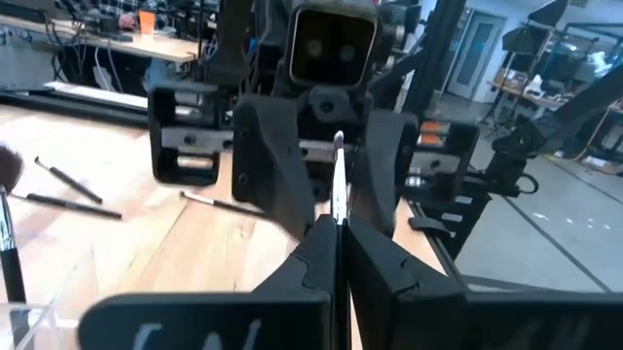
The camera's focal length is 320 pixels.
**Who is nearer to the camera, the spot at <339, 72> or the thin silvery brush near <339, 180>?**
The thin silvery brush near <339, 180>, by the look of it.

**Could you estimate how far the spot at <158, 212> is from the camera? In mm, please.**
377 millimeters, roughly.

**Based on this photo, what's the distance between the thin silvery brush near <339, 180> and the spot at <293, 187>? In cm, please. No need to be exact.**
Around 2 centimeters.

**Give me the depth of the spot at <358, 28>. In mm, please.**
About 169 millimeters.

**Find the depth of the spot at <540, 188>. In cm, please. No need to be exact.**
I'd estimate 323 centimeters.

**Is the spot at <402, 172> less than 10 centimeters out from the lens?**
No.

